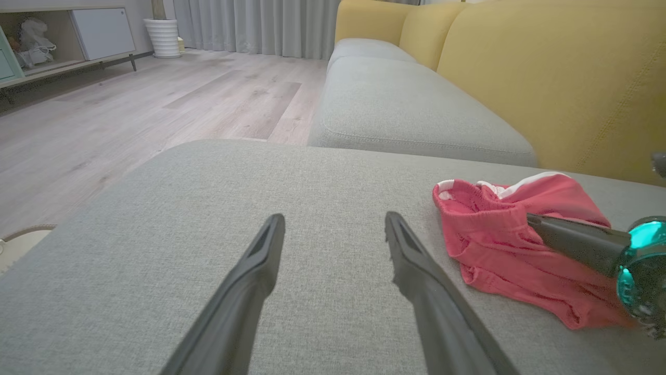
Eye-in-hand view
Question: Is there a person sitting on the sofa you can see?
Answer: No, nobody is sitting on the sofa.

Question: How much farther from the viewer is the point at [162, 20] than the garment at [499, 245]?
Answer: about 2.44 metres

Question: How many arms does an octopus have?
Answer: Eight arms.

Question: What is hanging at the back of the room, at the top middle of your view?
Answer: It's a grey curtain.

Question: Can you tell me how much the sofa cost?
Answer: I can't tell its price.

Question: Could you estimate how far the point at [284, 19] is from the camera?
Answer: about 3.16 metres

